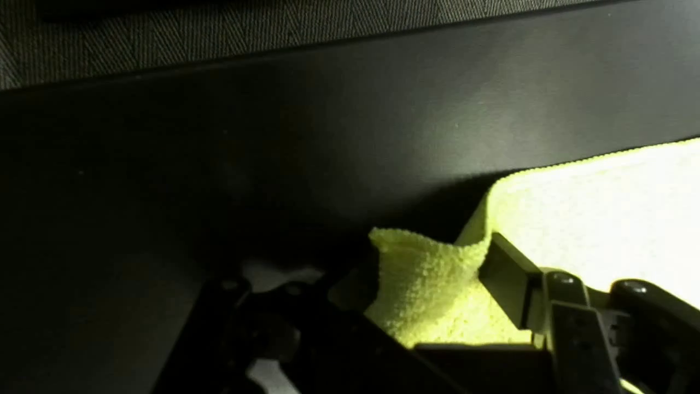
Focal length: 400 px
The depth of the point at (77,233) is 12.9 centimetres.
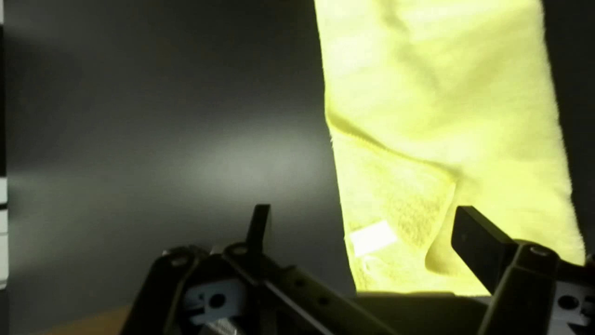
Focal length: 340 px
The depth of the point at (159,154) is 44.4 centimetres.
